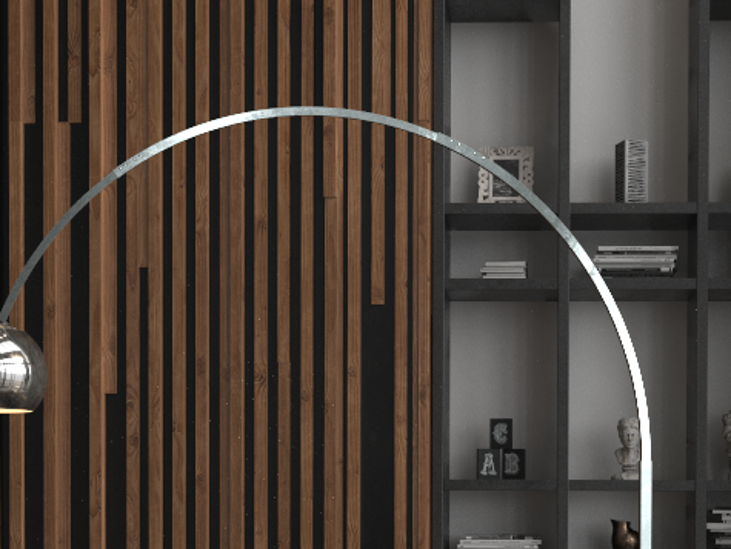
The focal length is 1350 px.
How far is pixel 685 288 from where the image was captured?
4932 millimetres

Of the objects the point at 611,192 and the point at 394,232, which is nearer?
the point at 394,232

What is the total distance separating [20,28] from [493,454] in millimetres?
2302

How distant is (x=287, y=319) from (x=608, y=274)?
121 cm

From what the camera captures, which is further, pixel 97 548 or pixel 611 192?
pixel 611 192

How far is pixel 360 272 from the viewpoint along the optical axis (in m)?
4.95

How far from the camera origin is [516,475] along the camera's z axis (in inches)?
199

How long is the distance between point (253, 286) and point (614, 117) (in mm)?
1587

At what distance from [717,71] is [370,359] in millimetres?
1814

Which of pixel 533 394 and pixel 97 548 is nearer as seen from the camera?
pixel 97 548

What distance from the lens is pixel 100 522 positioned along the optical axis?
489 cm

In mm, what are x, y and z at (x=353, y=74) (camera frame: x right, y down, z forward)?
(-35, -699, 5030)

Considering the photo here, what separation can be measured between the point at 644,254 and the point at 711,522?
3.44 ft

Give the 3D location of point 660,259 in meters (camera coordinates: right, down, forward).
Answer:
(1.10, -0.06, 5.01)

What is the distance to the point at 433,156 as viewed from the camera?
5.13 m

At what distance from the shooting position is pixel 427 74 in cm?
500

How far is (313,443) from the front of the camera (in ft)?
16.0

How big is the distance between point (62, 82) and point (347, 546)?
1.97 meters

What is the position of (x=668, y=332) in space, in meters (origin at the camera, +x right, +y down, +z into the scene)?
(1.19, 0.22, 5.25)

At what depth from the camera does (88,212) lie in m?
5.11

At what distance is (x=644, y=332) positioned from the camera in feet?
17.3
